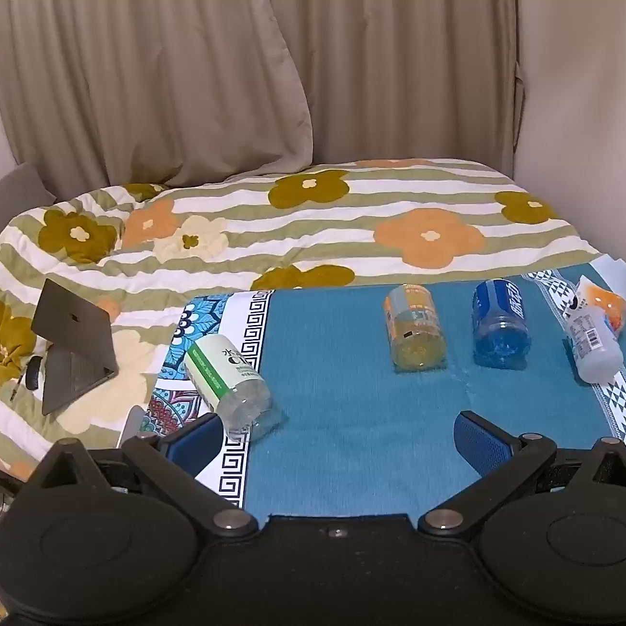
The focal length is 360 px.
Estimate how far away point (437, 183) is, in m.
1.081
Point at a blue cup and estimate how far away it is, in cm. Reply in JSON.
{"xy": [500, 323], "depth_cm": 34.1}
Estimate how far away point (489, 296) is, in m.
0.375
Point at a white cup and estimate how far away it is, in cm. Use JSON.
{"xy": [591, 342], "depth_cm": 32.2}
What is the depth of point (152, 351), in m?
0.694
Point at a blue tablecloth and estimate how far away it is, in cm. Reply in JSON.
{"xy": [345, 385], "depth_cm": 37.9}
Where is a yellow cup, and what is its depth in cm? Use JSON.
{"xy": [415, 328], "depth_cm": 35.0}
